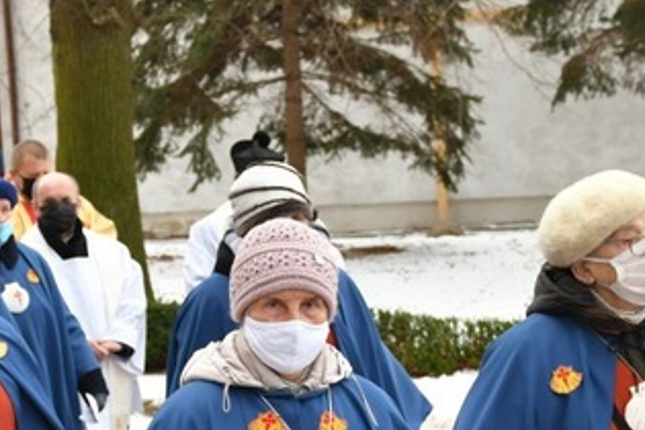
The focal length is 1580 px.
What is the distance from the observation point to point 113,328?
8.45 meters

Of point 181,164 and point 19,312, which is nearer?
point 19,312

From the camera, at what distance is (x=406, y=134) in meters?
22.8

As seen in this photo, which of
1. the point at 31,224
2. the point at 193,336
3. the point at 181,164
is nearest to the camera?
the point at 193,336

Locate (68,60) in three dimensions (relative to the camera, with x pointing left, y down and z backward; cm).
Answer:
(236, -143, -1466)

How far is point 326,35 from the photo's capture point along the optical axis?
21.2 m

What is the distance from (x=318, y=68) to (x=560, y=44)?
3.93 m

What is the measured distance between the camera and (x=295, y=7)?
21408 mm

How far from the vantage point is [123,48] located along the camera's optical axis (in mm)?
14739

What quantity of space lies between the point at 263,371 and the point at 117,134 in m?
11.1

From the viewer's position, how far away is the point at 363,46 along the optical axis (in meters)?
21.8

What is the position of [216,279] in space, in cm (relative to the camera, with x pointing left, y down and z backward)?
(46, 28, -685)

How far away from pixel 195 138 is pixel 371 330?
15574 millimetres

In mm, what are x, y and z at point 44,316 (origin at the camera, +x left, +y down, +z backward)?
(1202, 436, -6747)

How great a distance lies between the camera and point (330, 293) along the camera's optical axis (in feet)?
13.1

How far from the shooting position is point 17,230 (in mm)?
9023

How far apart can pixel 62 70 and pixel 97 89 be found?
400 millimetres

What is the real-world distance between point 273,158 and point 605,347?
4.41 m

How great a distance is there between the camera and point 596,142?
2977 cm

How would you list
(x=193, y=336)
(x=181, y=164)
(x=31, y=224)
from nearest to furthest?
(x=193, y=336) → (x=31, y=224) → (x=181, y=164)

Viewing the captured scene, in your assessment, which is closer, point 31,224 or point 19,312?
point 19,312

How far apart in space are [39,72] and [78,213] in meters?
21.4
